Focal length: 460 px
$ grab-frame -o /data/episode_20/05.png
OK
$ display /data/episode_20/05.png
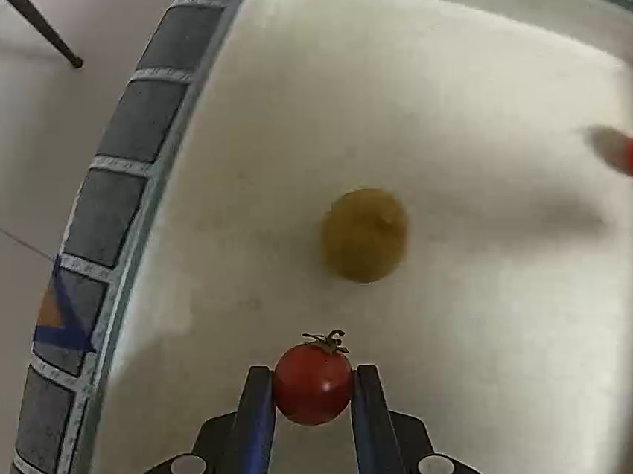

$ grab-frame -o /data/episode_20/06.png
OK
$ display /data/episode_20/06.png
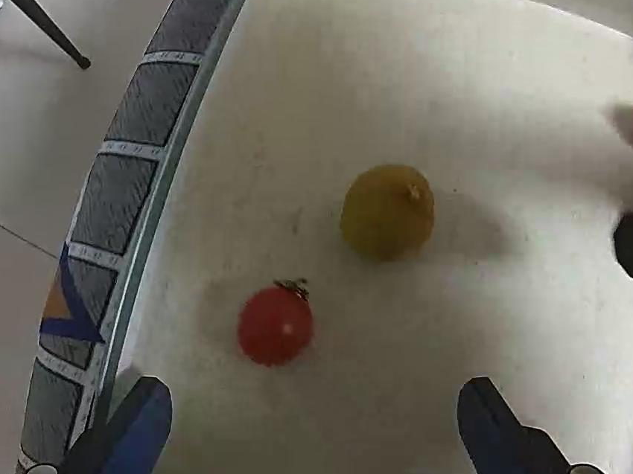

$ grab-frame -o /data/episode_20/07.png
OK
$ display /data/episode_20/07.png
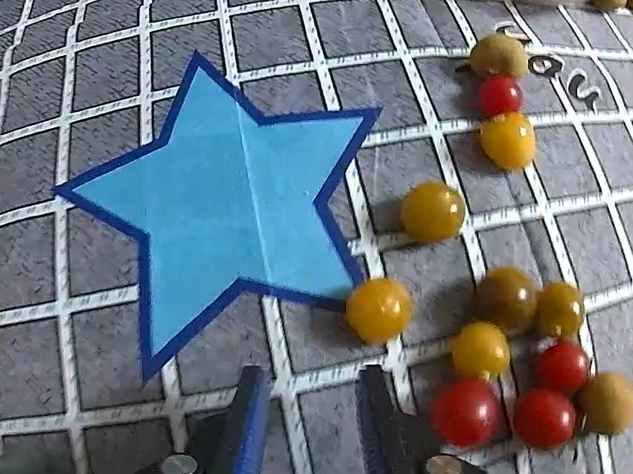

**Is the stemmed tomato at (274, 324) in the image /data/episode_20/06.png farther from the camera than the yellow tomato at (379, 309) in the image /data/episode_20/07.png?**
No

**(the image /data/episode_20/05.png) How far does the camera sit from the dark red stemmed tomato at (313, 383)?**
4.3 inches

